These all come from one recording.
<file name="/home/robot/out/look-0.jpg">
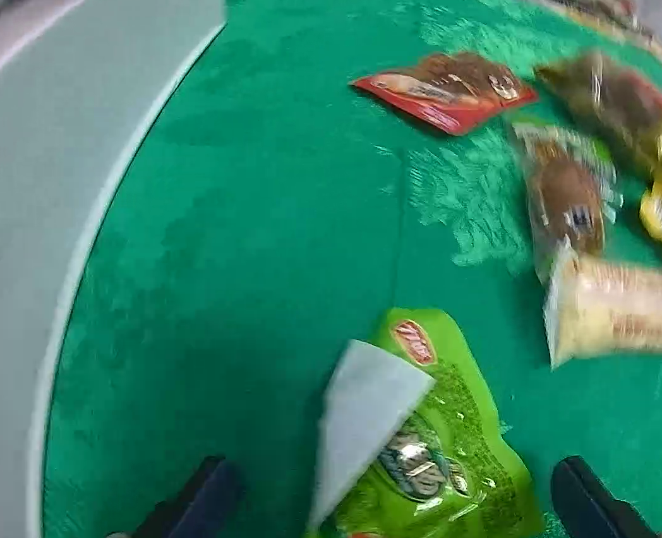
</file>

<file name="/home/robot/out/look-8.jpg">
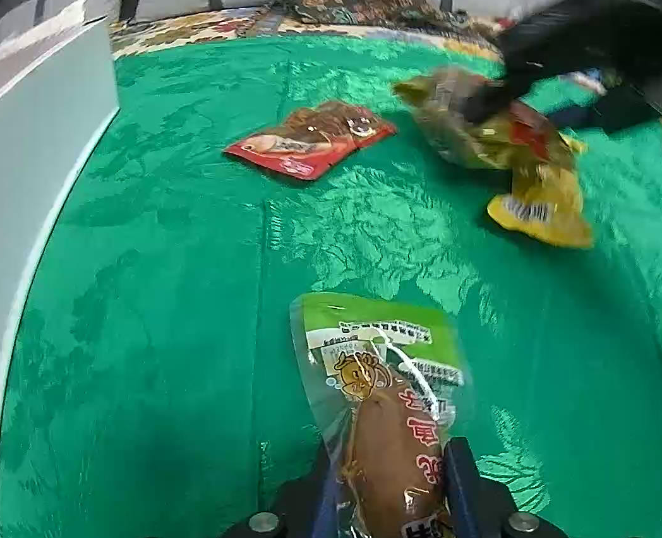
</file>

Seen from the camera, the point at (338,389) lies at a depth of thirteen centimetres.
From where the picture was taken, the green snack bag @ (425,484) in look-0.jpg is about nine centimetres away.
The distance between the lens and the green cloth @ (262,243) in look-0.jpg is fifteen centimetres.
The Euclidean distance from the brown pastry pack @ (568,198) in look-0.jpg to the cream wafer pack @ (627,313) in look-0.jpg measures six centimetres.
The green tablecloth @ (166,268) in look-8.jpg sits eighteen centimetres from the camera.
